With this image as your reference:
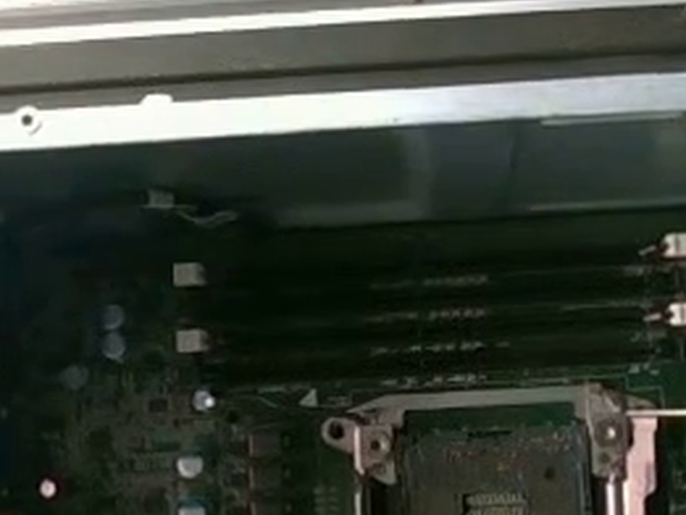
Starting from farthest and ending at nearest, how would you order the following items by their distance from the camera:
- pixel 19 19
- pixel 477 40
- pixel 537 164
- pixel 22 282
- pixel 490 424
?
1. pixel 19 19
2. pixel 22 282
3. pixel 490 424
4. pixel 537 164
5. pixel 477 40

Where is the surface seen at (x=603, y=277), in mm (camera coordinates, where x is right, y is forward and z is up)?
(80, 317, -6)

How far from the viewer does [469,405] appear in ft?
1.04

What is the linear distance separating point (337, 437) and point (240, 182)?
8.8 centimetres

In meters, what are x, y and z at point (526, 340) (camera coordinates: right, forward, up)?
(0.057, 0.319, -0.026)

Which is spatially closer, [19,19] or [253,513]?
[253,513]

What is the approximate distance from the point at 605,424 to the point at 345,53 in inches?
6.67

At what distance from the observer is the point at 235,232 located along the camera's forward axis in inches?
13.11

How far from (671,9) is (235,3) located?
0.22m

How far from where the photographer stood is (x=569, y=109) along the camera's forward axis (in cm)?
18.0

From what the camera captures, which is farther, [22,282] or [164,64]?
[22,282]

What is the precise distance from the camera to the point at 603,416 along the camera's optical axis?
0.31 meters

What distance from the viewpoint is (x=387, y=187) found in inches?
11.74

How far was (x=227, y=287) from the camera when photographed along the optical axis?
12.97 inches

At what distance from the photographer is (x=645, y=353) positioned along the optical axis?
1.025 feet

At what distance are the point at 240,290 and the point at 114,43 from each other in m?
0.15

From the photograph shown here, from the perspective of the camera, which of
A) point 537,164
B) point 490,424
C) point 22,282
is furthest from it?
point 22,282

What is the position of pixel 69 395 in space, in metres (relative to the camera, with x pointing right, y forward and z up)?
(-0.085, 0.334, -0.044)

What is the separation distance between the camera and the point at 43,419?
33.4cm

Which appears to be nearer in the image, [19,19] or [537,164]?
[537,164]

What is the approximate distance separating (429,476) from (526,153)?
0.375ft

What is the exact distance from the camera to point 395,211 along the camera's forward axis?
0.32m

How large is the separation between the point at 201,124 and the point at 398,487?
165 mm
